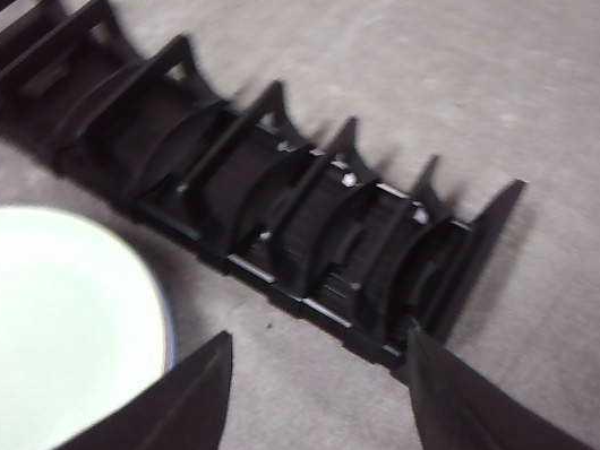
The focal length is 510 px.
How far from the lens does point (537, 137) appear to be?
40.1cm

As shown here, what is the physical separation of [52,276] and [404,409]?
0.785 ft

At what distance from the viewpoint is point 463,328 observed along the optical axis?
0.33 m

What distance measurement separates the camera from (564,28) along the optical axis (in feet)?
1.51

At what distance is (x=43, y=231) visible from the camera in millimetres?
340

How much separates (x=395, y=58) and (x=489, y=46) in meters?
0.09

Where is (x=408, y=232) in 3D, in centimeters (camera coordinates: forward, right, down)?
(33.8, 7.2, 0.5)

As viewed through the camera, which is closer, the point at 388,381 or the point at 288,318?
the point at 388,381

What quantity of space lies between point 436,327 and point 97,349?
204 mm

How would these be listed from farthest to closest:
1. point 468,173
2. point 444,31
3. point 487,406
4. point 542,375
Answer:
1. point 444,31
2. point 468,173
3. point 542,375
4. point 487,406

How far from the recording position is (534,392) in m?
0.31

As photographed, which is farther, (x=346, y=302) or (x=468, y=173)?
(x=468, y=173)

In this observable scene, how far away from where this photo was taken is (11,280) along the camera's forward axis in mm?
339

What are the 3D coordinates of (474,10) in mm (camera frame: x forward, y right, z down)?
(473, 163, -201)

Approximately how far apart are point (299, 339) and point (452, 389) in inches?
9.65

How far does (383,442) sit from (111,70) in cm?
34.5

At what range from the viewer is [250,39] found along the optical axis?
0.46 m

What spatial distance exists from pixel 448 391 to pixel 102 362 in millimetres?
273

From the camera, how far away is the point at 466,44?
452 mm

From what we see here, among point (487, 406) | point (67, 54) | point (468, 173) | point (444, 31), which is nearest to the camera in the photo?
point (487, 406)

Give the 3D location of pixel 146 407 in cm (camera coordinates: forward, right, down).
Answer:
(8.7, -2.6, 3.1)

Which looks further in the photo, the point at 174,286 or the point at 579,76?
the point at 579,76

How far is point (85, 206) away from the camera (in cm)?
37.7
